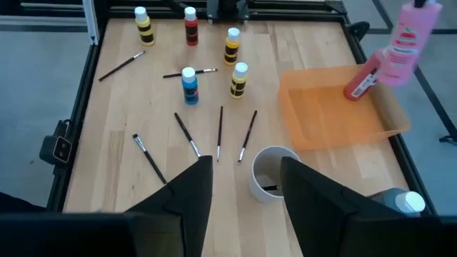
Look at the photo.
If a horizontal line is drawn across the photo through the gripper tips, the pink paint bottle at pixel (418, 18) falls above it.
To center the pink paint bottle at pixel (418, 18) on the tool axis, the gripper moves 0.279 meters right and 0.088 meters up.
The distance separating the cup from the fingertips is 0.367 meters.
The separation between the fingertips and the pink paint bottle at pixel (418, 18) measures 0.413 meters.
